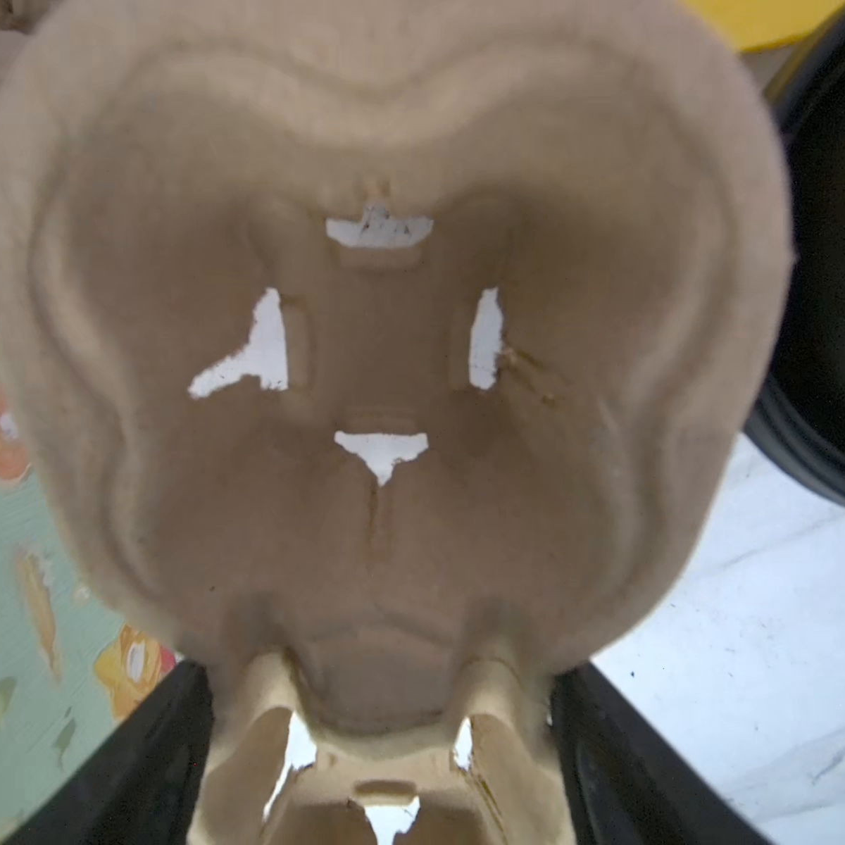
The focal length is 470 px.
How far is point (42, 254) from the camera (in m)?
0.061
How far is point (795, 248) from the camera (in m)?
0.074
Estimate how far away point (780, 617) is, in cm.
19.1
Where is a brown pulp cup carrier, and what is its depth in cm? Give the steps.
Pixel: (120, 256)
Endpoints: (17, 422), (742, 422)
Size in pixels = 742 − 17 = 725 px
Actual size ≈ 10.5 cm
Depth = focal length × actual size / size in pixels = 470 × 10.5 / 725 = 6.8 cm
